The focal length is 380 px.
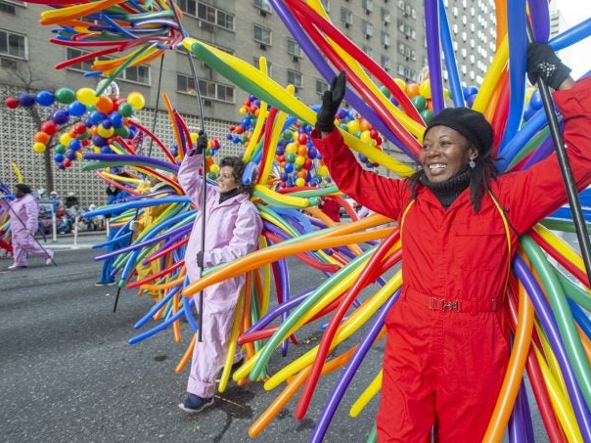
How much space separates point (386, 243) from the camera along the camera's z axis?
1.44 m

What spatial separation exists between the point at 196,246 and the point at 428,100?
73.4 inches

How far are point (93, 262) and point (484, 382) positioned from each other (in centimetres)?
827

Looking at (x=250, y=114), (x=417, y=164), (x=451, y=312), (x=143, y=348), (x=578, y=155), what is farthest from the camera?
(x=250, y=114)

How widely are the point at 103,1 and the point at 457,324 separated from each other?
1952 mm

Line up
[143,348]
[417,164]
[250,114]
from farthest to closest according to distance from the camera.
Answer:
[250,114], [143,348], [417,164]

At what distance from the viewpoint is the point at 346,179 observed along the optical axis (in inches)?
58.5

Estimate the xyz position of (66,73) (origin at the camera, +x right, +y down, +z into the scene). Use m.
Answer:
(-8.68, -5.63, 14.77)

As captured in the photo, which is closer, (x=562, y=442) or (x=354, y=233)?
(x=562, y=442)

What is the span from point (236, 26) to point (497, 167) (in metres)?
21.2

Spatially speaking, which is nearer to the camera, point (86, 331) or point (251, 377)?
point (251, 377)

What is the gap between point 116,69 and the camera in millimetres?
2626

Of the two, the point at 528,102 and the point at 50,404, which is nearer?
the point at 528,102

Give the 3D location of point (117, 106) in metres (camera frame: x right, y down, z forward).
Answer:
(-1.63, -1.07, 3.57)

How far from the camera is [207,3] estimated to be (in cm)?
1837

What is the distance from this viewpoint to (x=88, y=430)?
221 cm

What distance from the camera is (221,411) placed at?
7.81 feet

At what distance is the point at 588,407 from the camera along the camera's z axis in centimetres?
97

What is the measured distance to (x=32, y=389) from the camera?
274cm

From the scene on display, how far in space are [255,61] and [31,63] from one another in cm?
1040

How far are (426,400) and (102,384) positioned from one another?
2438mm

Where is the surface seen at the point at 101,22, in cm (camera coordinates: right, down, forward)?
(-106, -109, 211)

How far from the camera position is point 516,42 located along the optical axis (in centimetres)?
100
